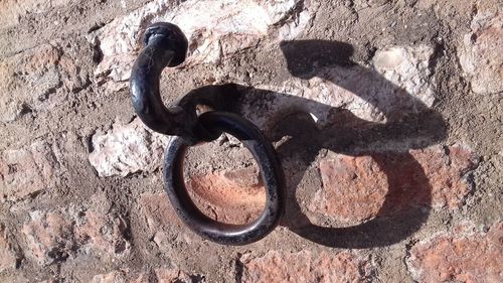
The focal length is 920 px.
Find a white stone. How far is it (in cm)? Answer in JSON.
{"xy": [127, 150], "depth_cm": 84.6}
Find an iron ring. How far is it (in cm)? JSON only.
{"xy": [266, 174], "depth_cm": 72.4}
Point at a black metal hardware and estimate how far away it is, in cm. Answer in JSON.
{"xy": [200, 131], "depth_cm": 72.9}
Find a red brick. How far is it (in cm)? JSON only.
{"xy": [391, 182], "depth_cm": 75.0}
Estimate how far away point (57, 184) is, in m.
0.897
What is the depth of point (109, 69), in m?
0.847
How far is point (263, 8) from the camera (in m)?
0.763
